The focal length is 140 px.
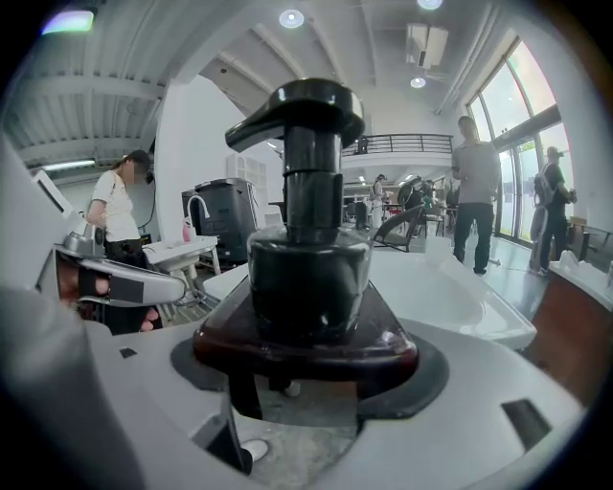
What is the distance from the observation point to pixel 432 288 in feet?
0.883

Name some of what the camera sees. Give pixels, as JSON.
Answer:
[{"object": "dark brown pump bottle", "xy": [305, 288]}]

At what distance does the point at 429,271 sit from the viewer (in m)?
0.345

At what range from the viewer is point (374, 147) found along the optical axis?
4854 millimetres

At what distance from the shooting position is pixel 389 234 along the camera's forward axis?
1.068 meters

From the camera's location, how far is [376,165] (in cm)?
489.3

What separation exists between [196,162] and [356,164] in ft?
17.706

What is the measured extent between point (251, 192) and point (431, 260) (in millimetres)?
1774

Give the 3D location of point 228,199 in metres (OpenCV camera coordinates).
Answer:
(-0.785, -0.436, 1.334)

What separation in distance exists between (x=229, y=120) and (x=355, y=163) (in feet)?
15.335

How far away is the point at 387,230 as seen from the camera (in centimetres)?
98.0

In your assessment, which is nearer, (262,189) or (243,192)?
(243,192)

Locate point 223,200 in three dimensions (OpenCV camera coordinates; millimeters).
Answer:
(-839, -429, 1330)

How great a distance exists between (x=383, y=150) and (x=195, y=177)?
243.56 inches

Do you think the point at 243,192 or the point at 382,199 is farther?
the point at 382,199

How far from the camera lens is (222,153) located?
2.353m

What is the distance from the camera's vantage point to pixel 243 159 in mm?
2644

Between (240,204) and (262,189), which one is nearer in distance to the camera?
(240,204)
